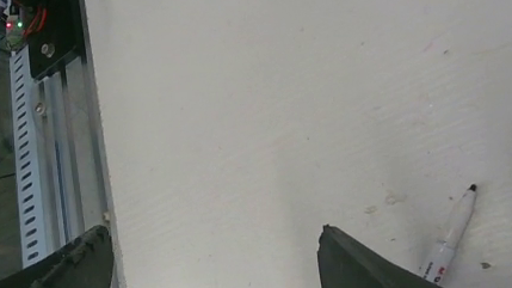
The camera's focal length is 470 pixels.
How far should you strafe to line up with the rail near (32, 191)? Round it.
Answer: Just about 0.17 metres left.
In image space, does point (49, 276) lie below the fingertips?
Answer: Yep.
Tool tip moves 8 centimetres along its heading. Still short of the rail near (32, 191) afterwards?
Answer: yep
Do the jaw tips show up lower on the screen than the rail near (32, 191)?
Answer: Yep.
